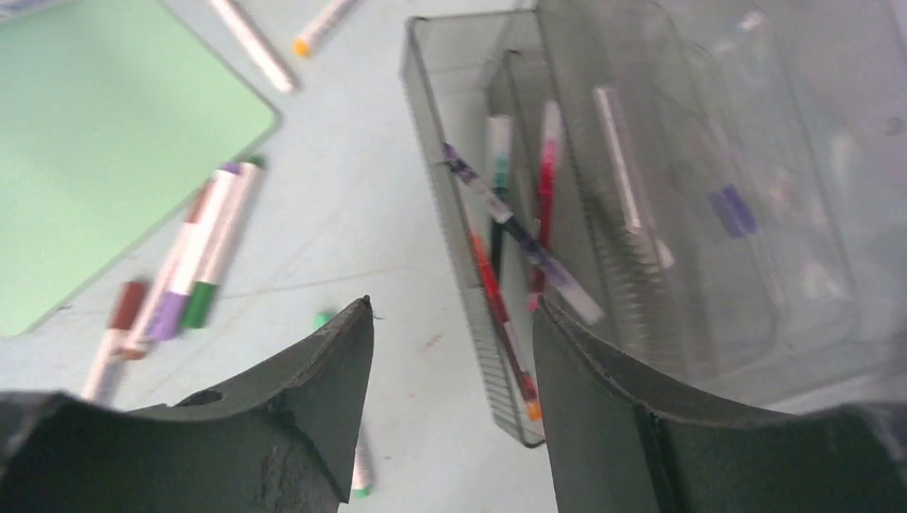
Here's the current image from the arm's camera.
With 12 o'clock as straight ahead, which is closer to the direction of the green clipboard at x=131, y=111 for a viewer at the camera looking where it looks: 9 o'clock or 3 o'clock? 9 o'clock
Picture this frame reflected across its vertical center line. On which side of the green-capped marker at x=228, y=223, right or left, does the red pen at x=549, y=170 land? left
If the photo were rotated 180 degrees, would the red pen at x=549, y=170 be to the right or left of the green-capped marker at x=228, y=223? left
